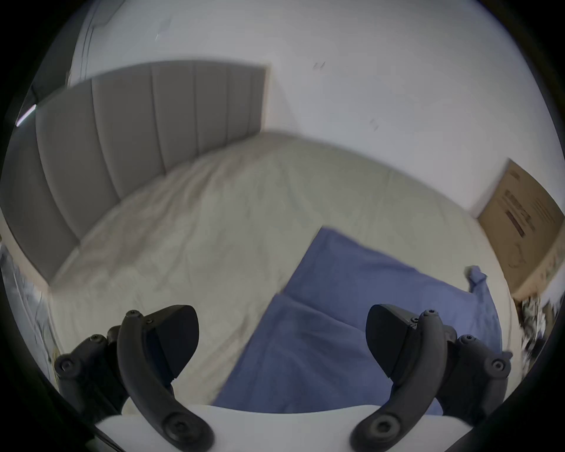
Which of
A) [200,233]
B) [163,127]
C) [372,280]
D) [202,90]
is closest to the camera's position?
[372,280]

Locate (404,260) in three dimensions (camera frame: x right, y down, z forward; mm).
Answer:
(250, 69, 279)

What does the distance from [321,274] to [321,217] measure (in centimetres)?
13.3

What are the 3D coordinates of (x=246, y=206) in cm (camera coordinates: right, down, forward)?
(-7.3, -4.1, 33.2)

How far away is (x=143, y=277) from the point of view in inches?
7.52

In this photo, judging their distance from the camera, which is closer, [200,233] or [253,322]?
[253,322]

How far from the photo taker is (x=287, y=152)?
57.7cm

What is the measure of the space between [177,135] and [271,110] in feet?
2.023

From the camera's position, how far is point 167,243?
24.2 centimetres

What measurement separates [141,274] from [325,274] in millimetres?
293

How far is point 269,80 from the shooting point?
68.0 centimetres

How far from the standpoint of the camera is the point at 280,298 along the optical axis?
21.1 cm

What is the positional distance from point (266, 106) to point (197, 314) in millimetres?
1016

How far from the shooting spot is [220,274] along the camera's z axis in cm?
22.3

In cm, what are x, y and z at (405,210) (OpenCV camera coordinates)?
(36.8, -4.7, 41.2)

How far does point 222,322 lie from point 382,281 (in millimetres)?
255

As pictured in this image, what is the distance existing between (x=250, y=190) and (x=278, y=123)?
700 mm

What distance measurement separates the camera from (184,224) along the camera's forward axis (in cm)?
27.6

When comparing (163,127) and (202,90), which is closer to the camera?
(163,127)

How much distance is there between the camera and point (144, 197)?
31.7cm

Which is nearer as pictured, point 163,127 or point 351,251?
point 351,251

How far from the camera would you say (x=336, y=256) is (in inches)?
10.66

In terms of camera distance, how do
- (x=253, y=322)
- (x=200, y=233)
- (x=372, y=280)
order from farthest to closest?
(x=200, y=233) → (x=372, y=280) → (x=253, y=322)
